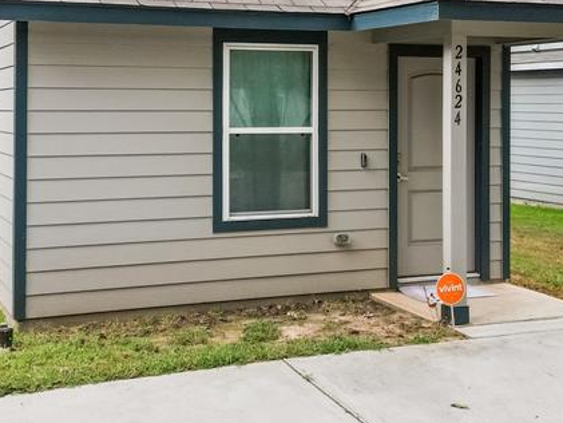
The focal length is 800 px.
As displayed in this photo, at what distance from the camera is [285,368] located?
5138mm

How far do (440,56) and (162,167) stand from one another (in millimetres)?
2655

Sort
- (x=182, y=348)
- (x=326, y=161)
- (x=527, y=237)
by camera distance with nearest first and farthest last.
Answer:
(x=182, y=348) → (x=326, y=161) → (x=527, y=237)

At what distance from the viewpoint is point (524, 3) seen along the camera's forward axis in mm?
5557

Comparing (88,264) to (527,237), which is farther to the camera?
(527,237)

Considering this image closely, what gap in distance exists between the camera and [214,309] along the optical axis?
20.8 ft

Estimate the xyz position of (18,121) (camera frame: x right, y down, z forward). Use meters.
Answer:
(-1.86, -0.64, 5.50)

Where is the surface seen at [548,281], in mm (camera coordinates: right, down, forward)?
(2584, 653, 8066)

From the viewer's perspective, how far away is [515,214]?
13.4 metres

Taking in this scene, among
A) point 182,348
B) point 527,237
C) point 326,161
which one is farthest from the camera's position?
point 527,237

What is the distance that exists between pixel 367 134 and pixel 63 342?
9.59 ft

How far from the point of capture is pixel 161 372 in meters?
5.01

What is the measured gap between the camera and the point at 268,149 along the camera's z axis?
252 inches

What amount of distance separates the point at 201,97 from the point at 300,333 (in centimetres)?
191

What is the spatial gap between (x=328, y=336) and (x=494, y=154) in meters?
2.55

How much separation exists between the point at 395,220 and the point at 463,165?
1.13m

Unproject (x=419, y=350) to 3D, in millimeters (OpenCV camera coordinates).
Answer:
(909, 904, 5553)

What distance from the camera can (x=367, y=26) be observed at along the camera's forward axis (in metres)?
5.96

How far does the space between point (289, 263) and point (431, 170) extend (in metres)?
1.58

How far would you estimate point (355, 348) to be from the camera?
556 cm

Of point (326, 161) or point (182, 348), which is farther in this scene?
point (326, 161)

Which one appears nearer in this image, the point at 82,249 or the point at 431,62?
the point at 82,249

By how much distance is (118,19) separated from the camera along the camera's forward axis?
5360mm
